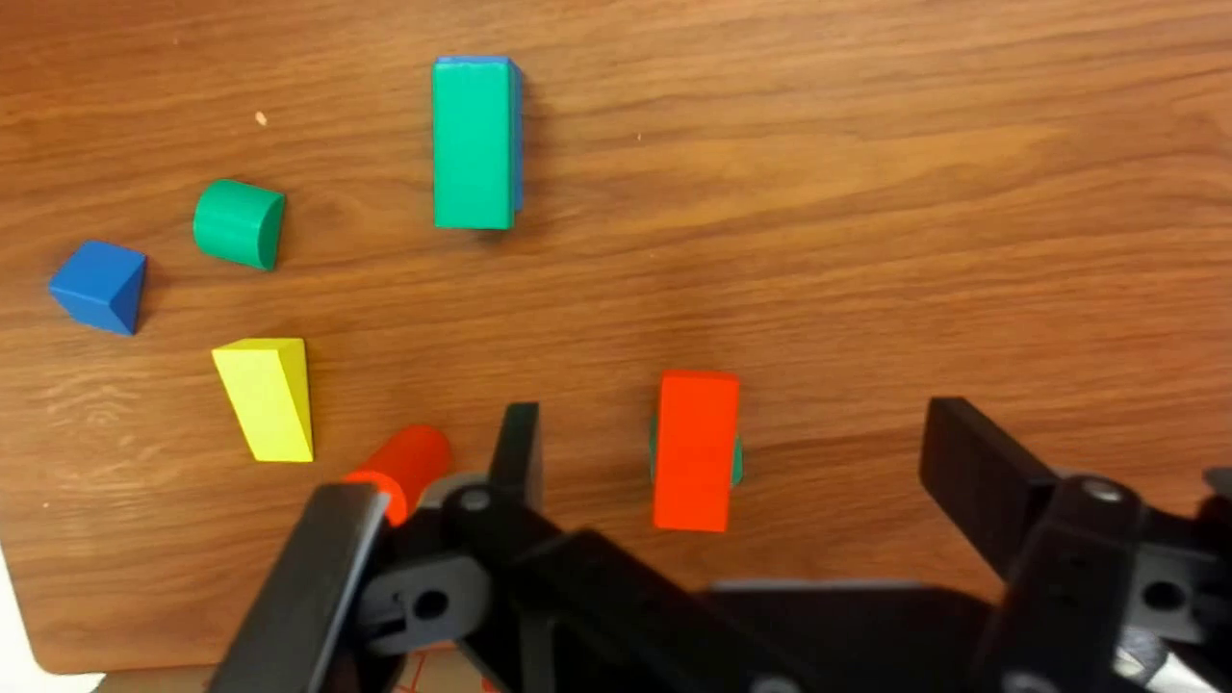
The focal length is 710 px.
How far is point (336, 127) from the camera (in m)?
0.311
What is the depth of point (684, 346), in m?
0.318
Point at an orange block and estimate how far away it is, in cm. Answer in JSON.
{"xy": [699, 393], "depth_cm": 26.2}
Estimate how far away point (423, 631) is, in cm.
11.3
